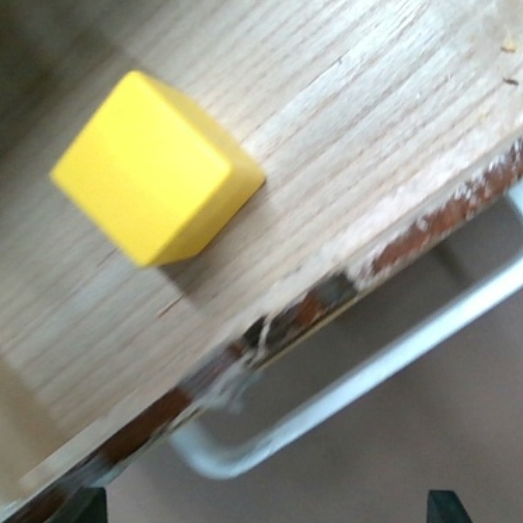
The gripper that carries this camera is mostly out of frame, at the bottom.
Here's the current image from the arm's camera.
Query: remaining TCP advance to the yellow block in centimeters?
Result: 2.9 centimetres.
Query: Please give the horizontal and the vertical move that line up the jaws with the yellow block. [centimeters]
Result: Left 4.1 centimetres, then up 10.4 centimetres.
